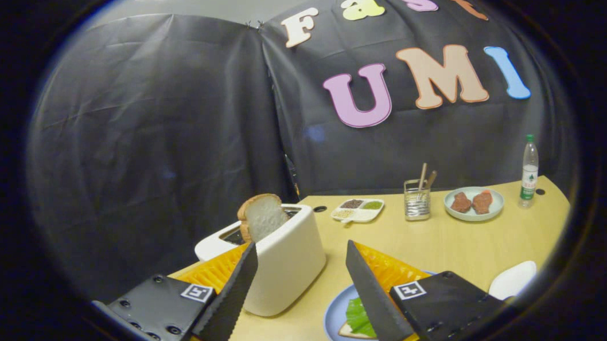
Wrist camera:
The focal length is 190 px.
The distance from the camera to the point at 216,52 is 0.699m.
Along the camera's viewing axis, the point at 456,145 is 0.590m out.
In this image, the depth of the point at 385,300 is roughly 0.061m.
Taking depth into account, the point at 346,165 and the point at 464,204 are 0.593m apart.
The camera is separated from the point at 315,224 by 0.329m.
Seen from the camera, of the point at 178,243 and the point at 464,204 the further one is the point at 178,243.
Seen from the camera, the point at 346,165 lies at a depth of 0.907m.
